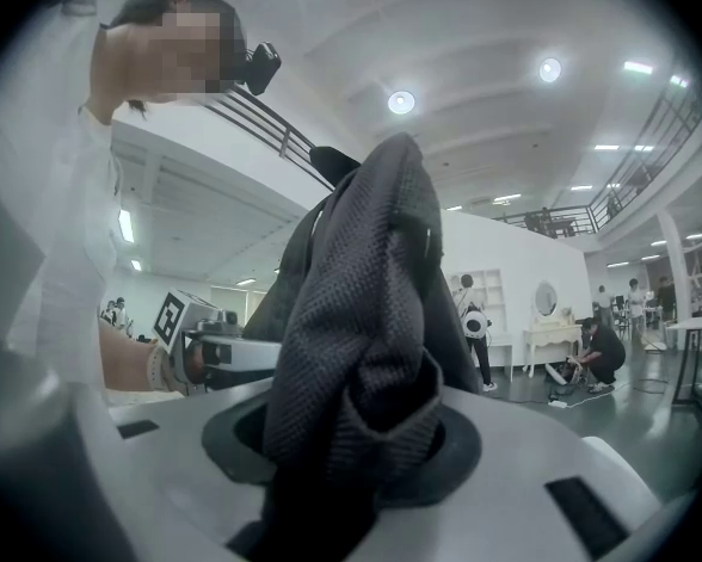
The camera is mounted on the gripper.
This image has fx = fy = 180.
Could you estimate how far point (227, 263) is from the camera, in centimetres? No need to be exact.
367cm
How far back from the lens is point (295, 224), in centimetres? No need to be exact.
240cm
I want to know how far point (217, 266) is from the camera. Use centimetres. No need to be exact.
381cm
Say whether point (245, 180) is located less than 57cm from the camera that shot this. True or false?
false
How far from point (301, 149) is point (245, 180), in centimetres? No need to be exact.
116cm
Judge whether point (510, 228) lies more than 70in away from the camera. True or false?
true
